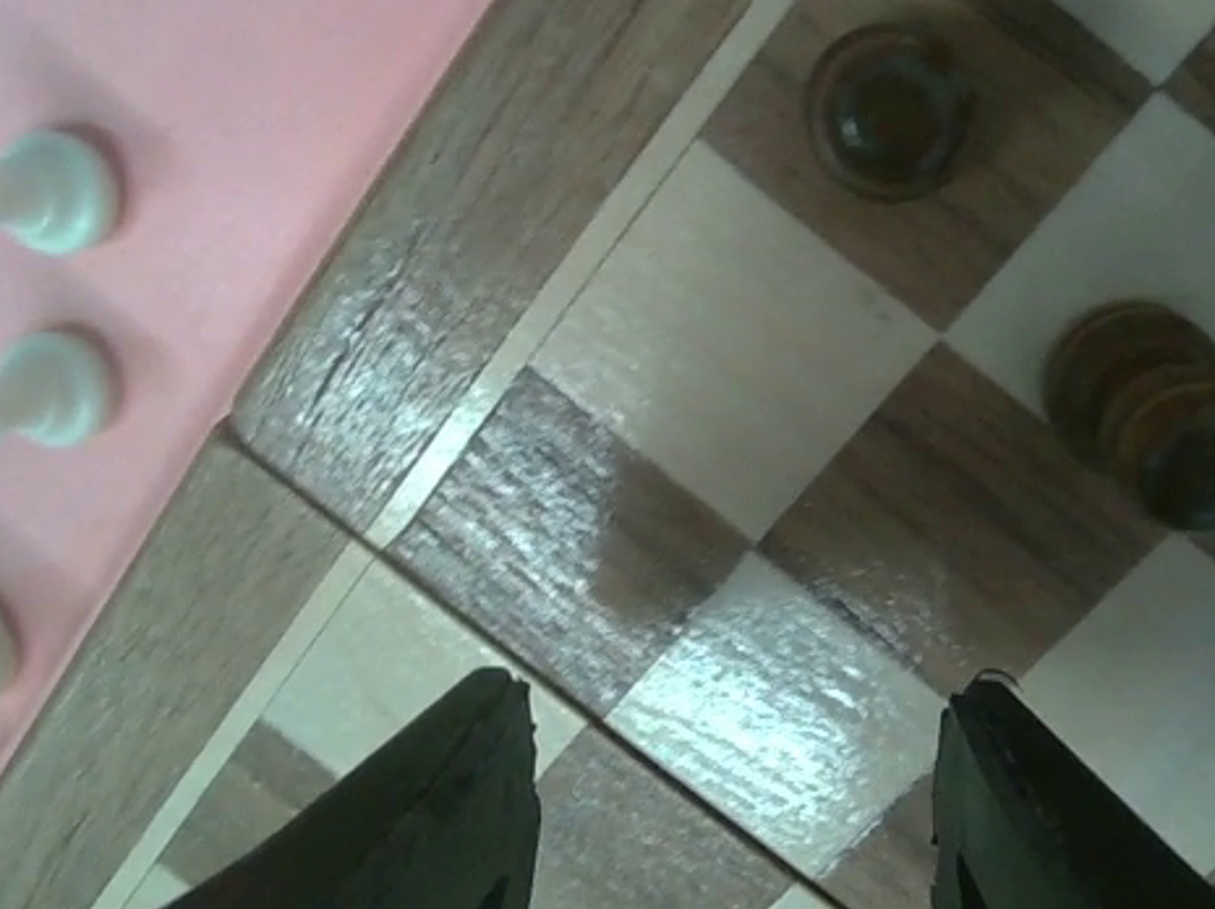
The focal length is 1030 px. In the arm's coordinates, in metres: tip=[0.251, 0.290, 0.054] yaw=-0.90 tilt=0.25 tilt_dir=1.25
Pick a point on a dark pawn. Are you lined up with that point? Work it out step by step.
Dark pawn: pixel (1145, 406)
Going straight down, the gripper lands at: (766, 650)
Error right in the image ≈ 0.032 m
Error up in the image ≈ 0.034 m
Image right, in the arm's axes = (cos(yaw), sin(yaw)) = (cos(-0.90), sin(-0.90)) = (0.622, -0.783)
Image up, in the arm's axes = (-sin(yaw), cos(yaw)) = (0.783, 0.622)
Move = error right × image right + error up × image up = 0.032 × (0.622, -0.783) + 0.034 × (0.783, 0.622) = (0.047, -0.004) m
Goal = tip + move = (0.251, 0.290) + (0.047, -0.004) = (0.298, 0.286) m
Distance to move = √(0.047² + (-0.004)²) = 0.047 m
Lined up (within 0.02 m)? 0.047 ≥ 0.02, so no
